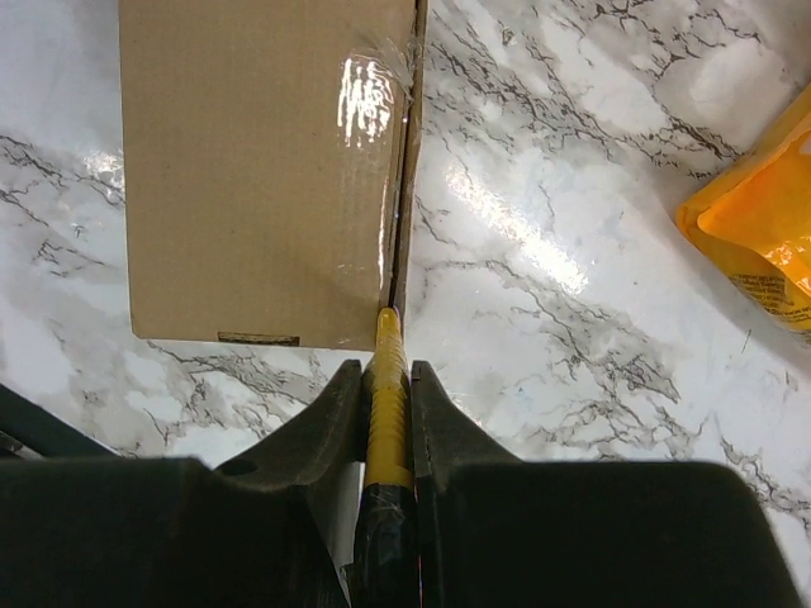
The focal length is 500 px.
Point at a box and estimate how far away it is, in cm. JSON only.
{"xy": [271, 113], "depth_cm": 16.7}
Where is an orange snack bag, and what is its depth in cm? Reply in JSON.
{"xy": [748, 221], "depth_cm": 20.0}
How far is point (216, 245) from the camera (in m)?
0.174
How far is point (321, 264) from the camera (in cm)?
18.0
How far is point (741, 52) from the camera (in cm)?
22.8
